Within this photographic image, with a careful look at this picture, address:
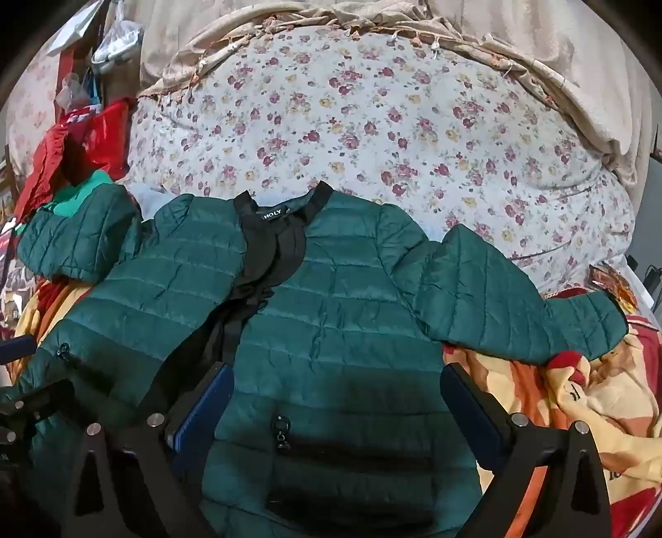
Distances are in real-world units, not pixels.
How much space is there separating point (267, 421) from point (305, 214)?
299 mm

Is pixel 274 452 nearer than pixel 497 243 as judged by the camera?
Yes

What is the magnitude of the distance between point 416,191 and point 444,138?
0.137 meters

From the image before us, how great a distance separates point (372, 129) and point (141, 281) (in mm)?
466

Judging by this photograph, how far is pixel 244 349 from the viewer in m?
0.214

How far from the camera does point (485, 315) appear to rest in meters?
0.269

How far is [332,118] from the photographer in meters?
0.419

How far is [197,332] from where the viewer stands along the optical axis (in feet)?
0.672

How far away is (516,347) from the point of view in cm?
25.7

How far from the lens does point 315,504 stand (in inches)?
4.87

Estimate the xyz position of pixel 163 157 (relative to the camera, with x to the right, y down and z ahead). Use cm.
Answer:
(-44.3, -35.4, 48.6)

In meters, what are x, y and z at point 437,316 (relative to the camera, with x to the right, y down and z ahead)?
(0.117, 0.026, 0.268)

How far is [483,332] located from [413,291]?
0.324ft

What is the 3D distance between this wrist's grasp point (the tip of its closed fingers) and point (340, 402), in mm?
75

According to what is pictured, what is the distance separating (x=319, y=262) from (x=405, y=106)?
368 mm

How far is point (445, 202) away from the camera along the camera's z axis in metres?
0.421

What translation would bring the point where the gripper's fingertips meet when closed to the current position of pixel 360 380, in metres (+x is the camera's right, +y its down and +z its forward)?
(0.022, 0.037, 0.075)

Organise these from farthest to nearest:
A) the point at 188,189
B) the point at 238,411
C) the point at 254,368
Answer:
the point at 188,189, the point at 254,368, the point at 238,411

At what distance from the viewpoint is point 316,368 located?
0.211 meters

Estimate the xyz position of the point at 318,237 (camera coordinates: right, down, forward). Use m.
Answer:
(-0.022, -0.081, 0.365)

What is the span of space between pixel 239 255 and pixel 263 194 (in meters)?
0.182

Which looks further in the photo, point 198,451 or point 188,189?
point 188,189

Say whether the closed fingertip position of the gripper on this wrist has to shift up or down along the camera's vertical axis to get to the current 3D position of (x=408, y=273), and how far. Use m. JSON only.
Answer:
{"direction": "up", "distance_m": 0.060}

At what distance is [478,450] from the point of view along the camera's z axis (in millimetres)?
66

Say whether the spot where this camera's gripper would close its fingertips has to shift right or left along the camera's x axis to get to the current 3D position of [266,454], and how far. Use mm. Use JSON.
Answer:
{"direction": "left", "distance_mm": 48}

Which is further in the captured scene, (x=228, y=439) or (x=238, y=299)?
(x=238, y=299)

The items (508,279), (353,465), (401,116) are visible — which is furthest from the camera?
(401,116)
